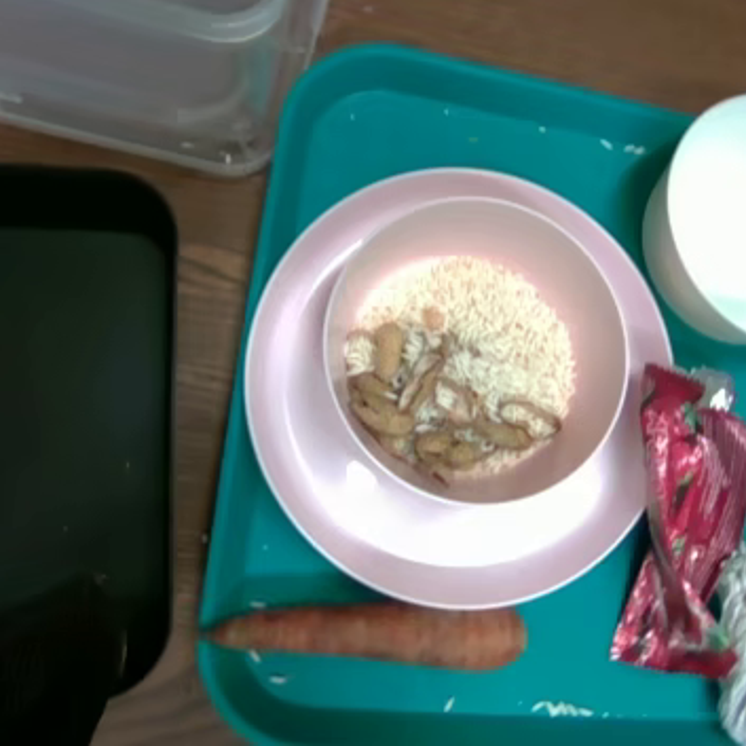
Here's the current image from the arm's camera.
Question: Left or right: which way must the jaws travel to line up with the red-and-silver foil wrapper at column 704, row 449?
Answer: right

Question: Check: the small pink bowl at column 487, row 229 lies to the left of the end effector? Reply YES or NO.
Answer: NO

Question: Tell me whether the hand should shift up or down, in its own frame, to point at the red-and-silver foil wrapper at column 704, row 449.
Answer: down

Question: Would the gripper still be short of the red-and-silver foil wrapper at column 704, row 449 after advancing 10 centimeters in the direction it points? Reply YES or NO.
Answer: YES

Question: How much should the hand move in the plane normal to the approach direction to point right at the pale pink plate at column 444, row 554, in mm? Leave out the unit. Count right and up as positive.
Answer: [-2, -125]

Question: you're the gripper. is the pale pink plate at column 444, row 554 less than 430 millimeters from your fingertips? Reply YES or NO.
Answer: YES

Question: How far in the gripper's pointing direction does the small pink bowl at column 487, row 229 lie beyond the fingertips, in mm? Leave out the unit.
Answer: 223

